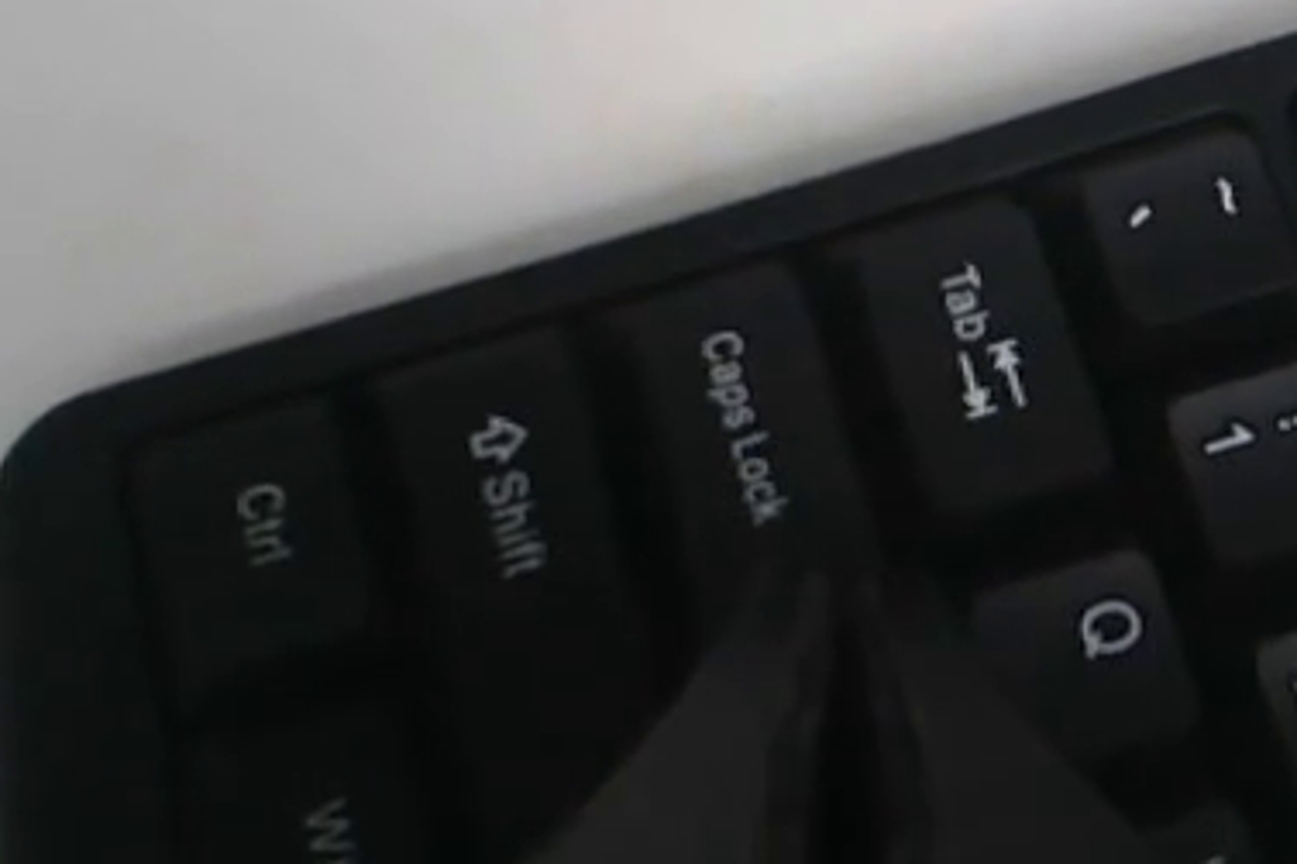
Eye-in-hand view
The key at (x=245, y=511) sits 13.2 centimeters from the camera.
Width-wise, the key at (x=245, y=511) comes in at 1.6 centimeters.
